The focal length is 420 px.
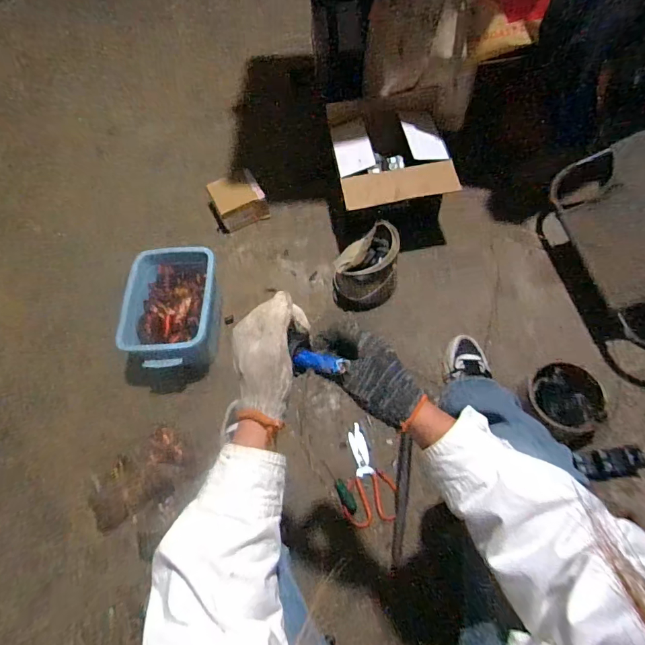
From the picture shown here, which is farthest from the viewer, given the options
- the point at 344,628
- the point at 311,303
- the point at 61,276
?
the point at 61,276

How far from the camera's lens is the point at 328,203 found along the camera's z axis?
1186 millimetres

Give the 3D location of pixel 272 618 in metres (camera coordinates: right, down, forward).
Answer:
(-0.046, 0.273, 0.392)

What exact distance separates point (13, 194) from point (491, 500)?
5.399 feet

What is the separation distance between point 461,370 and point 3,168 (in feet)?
5.394

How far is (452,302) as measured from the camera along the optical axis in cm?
108.2

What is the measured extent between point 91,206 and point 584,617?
4.939ft

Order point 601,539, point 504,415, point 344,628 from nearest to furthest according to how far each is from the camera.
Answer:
point 601,539, point 504,415, point 344,628

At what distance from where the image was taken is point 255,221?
1187mm

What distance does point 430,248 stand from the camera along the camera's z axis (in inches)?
43.99

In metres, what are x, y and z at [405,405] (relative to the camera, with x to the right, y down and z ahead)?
(0.081, 0.081, 0.410)

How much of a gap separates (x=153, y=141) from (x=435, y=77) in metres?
1.007

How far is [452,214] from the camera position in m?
1.125

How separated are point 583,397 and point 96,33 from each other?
214.1 centimetres

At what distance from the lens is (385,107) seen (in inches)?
38.43

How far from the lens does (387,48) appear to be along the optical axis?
90.0cm

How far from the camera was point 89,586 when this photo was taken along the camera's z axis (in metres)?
0.860

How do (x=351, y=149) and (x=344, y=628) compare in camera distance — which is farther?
(x=351, y=149)

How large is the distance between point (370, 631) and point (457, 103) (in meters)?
1.157

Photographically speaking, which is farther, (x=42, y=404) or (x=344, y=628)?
(x=42, y=404)

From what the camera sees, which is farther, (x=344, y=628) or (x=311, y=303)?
(x=311, y=303)

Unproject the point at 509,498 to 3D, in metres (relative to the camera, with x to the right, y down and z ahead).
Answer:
(0.170, 0.159, 0.381)

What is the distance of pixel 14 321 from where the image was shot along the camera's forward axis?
1180mm
